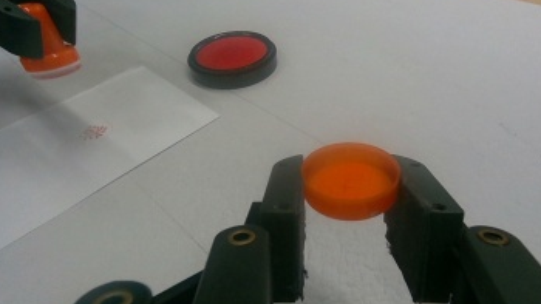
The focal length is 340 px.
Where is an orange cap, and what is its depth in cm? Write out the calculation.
Location: (61, 60)
Edge pixels: (50, 17), (50, 76)
Size in pixels = 76 - 17 = 59 px
Real size ~ 3.0 cm
Depth = focal length * real size / size in pixels = 340 * 3.0 / 59 = 17.3 cm
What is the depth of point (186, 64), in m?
0.276
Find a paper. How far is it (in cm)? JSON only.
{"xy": [74, 145], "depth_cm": 21.2}
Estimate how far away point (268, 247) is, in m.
0.066
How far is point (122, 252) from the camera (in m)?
0.159
